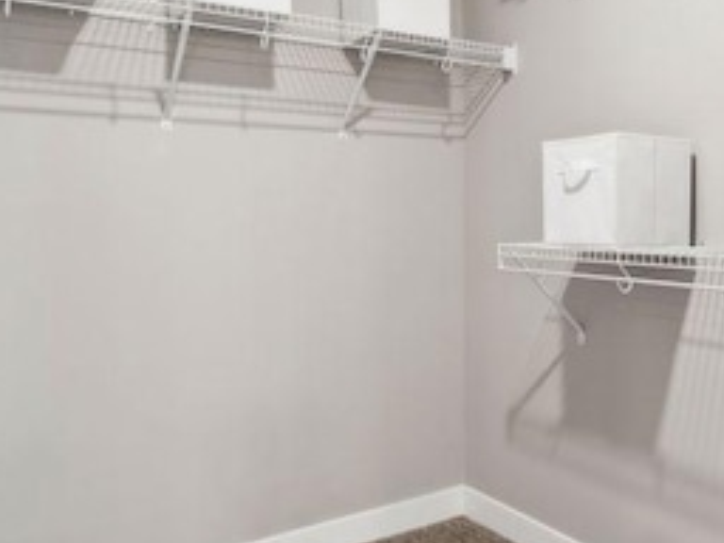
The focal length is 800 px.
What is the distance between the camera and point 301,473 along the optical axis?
264cm

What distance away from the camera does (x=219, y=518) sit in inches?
99.5

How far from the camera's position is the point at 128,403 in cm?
239

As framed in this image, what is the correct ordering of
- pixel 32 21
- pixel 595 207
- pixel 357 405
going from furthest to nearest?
pixel 357 405 > pixel 32 21 > pixel 595 207

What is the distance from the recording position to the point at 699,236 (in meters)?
1.96

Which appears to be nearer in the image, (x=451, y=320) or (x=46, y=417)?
(x=46, y=417)

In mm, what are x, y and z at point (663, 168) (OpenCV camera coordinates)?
(748, -255, 1871)

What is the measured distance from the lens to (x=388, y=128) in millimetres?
2715

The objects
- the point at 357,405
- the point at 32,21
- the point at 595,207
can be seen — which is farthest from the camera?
the point at 357,405

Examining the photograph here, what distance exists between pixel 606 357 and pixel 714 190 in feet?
2.05

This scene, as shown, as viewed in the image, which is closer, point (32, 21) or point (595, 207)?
point (595, 207)

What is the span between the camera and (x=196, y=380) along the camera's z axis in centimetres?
247

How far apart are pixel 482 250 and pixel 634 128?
0.80 meters

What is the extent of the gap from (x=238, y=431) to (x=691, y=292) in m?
1.40

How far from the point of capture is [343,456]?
271 centimetres

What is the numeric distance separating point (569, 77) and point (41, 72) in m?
1.48

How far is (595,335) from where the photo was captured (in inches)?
92.0

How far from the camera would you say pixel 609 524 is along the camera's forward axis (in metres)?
2.32

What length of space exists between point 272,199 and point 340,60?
0.51 m

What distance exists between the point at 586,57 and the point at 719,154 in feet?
1.90

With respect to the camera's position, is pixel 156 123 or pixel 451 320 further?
pixel 451 320

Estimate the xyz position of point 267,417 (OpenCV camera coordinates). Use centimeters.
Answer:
(-27, 44, 258)

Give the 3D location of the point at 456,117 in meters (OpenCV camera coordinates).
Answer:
(0.35, -0.56, 2.81)
